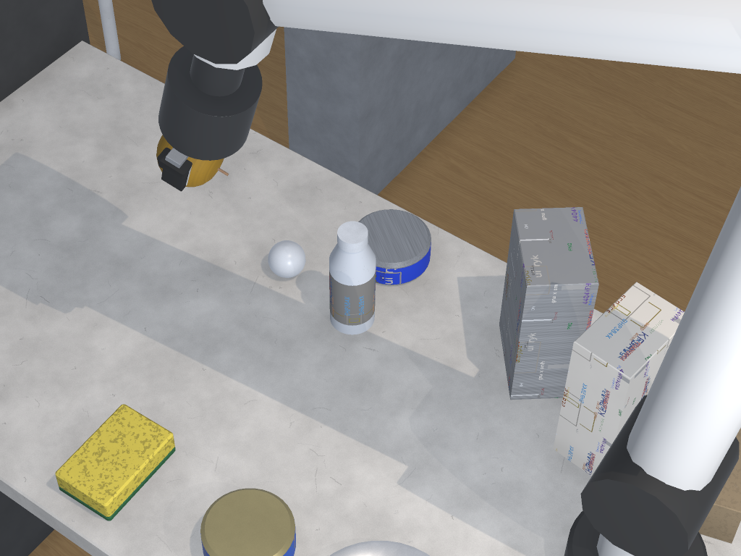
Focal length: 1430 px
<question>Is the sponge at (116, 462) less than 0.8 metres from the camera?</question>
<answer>no</answer>
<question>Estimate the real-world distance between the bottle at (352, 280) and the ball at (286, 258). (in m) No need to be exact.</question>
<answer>around 0.1 metres</answer>
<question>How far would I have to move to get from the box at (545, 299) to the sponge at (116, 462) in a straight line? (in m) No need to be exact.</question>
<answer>around 0.4 metres</answer>
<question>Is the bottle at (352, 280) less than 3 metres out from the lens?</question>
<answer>yes</answer>
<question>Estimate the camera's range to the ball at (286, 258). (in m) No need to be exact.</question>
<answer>around 1.5 metres</answer>
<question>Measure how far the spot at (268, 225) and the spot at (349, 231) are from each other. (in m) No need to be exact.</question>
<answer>around 0.2 metres</answer>
